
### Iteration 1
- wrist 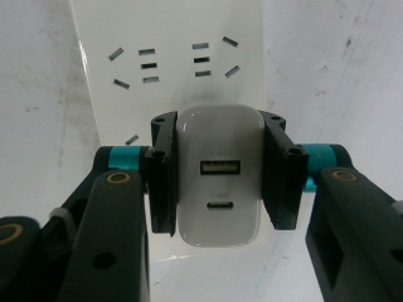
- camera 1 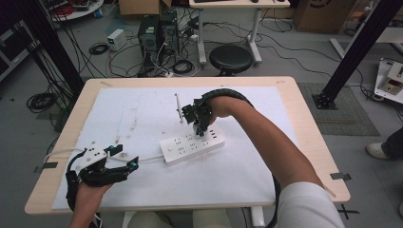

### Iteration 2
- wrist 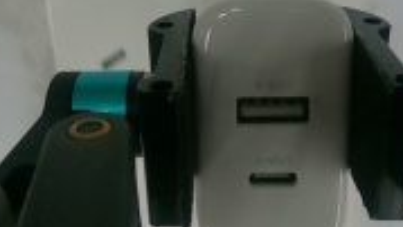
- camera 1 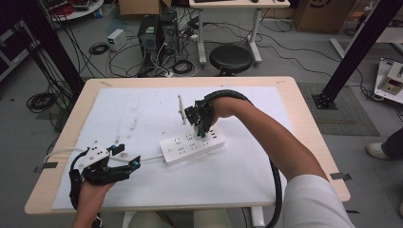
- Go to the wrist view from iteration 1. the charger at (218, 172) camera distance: 8.9 cm
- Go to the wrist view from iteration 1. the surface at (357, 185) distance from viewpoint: 6.9 cm
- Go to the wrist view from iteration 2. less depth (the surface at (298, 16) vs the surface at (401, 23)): the surface at (298, 16)
